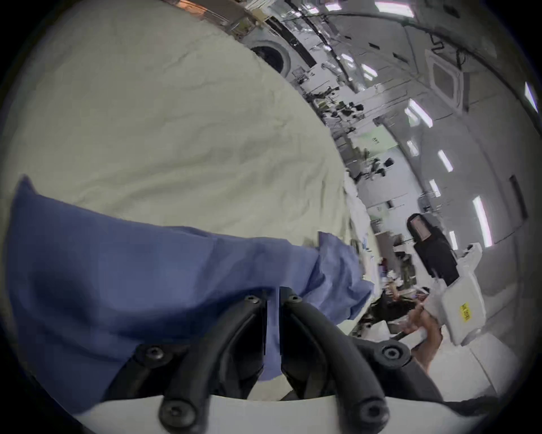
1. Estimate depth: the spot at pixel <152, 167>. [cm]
9.5 cm.
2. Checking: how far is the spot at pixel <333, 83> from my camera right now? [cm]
491.0 cm.
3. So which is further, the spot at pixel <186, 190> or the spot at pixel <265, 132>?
The spot at pixel <265, 132>.
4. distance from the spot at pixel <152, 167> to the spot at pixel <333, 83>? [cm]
787.0 cm.
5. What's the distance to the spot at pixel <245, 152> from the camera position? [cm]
18.7 cm.
